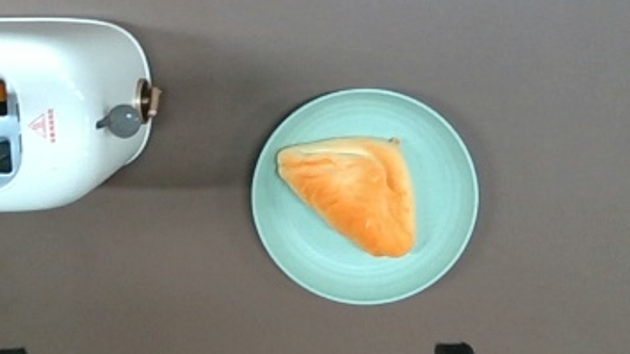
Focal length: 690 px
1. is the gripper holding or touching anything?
no, nothing that can be seen
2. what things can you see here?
there's a piece of bread or pastry on a round plate, part of a white appliance with a lever and a knob on the left, and a couple of dark tips at the bottom edge, all over a grey-brown surface.
3. Camera distance of the spot at 123,120? Tell me briefly.
Roughly 492 mm.
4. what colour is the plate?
the plate is a pale mint green.
